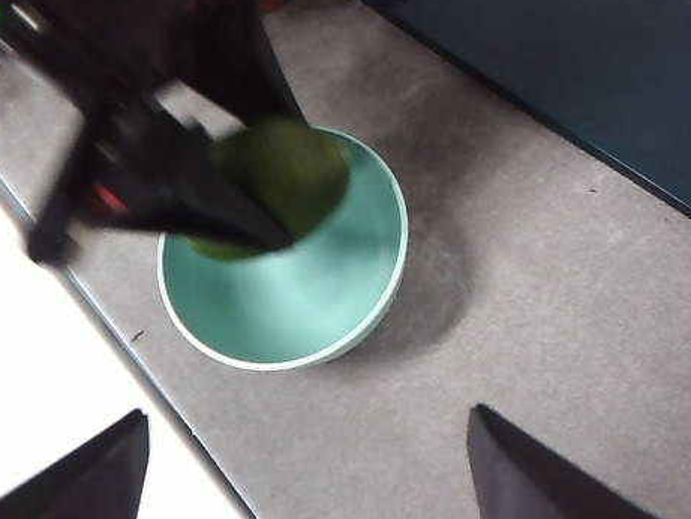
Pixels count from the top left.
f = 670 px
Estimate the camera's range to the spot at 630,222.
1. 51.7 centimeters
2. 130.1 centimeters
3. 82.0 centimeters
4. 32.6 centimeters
4.
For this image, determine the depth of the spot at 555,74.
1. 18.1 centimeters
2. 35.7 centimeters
2.
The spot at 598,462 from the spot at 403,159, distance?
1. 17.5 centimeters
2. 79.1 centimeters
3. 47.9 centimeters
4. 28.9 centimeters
1.
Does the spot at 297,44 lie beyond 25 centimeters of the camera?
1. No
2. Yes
2.
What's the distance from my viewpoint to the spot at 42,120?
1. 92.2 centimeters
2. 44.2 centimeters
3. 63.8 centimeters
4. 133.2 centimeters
2.
